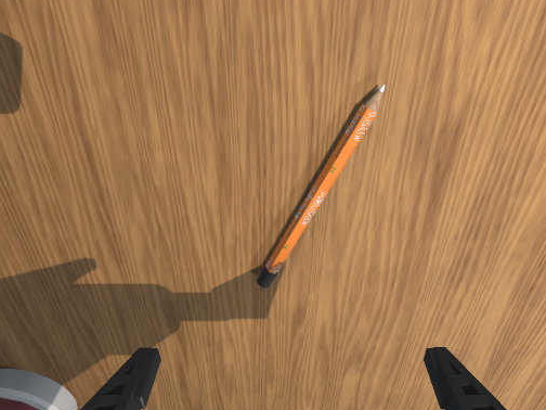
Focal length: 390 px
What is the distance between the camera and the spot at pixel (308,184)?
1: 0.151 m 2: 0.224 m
2

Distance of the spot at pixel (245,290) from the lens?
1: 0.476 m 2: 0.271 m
2

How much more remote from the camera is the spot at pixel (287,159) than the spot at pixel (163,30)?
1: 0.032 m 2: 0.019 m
1

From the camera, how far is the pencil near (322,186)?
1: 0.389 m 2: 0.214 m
2

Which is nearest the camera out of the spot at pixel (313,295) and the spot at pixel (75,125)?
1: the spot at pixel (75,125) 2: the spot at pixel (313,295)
1

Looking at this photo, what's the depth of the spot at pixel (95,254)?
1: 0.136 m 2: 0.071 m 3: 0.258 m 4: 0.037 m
3

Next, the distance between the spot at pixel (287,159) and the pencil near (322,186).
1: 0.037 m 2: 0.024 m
2

